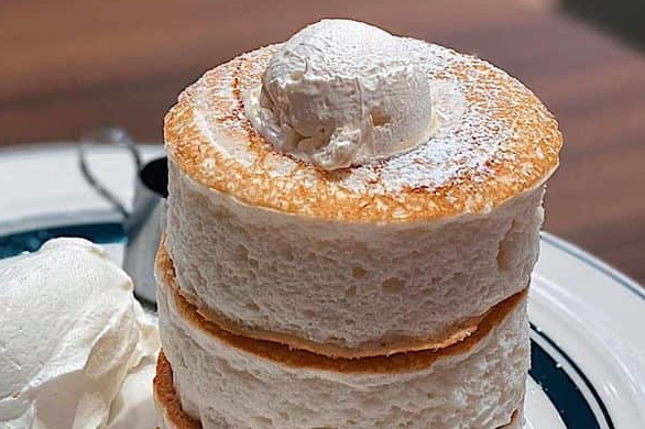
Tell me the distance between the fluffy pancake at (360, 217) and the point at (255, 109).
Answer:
5.2 centimeters
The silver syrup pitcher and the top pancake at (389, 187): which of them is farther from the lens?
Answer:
The silver syrup pitcher
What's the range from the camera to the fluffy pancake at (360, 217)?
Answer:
52.7 centimeters
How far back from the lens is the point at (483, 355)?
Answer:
55.3 centimeters
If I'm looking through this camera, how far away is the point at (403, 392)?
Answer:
54.6 centimeters
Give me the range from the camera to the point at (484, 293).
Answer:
54.7 centimeters
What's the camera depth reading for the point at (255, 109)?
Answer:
56.3 centimeters
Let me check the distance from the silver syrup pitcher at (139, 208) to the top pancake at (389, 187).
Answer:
15.1 centimeters
